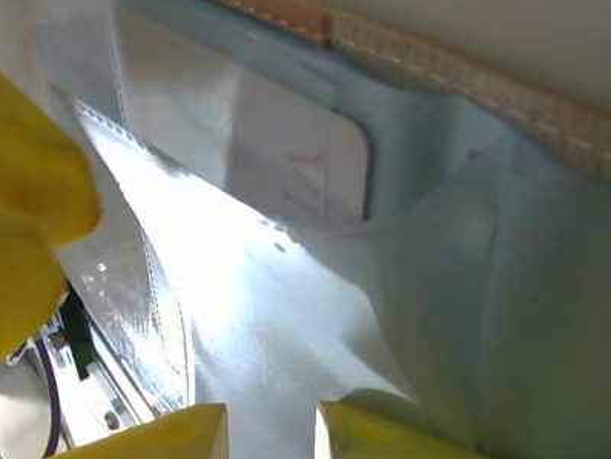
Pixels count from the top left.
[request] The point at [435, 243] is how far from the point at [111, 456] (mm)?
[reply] 46 mm
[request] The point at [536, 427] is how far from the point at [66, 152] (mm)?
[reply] 78 mm
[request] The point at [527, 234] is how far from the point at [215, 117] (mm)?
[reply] 54 mm
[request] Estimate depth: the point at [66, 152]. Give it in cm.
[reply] 9.6 cm
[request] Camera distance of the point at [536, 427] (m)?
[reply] 0.069 m
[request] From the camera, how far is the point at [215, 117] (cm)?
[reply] 9.5 cm
